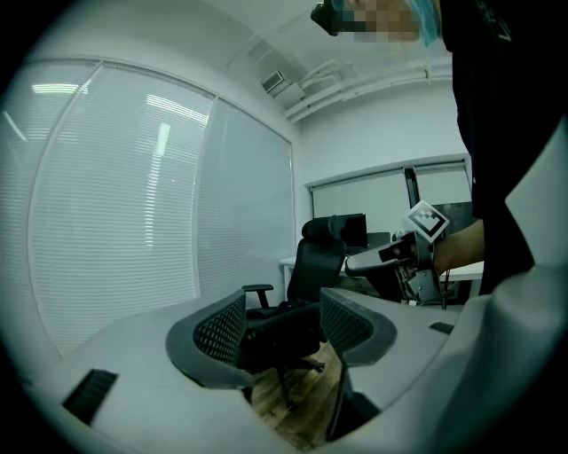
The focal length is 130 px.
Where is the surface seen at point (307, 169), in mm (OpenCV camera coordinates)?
(401, -961, 2215)

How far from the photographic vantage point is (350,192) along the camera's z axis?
1920mm

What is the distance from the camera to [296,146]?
2135 mm

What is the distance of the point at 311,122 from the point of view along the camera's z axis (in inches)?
87.04

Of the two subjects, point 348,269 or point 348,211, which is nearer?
point 348,269

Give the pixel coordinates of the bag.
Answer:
[266, 342]

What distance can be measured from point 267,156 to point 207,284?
1.543m

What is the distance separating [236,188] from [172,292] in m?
1.009

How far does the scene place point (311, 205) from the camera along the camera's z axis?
231.6 cm

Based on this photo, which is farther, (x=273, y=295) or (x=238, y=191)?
(x=273, y=295)

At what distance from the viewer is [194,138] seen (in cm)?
89.1

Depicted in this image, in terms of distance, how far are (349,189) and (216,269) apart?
6.665 feet

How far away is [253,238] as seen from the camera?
132.7 centimetres

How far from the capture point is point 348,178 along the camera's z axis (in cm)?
193.9

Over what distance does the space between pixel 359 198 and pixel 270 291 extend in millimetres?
1773

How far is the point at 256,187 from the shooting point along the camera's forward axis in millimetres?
1417

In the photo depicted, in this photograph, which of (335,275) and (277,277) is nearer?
(335,275)

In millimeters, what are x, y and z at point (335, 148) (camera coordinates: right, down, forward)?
(830, -1237, 1917)
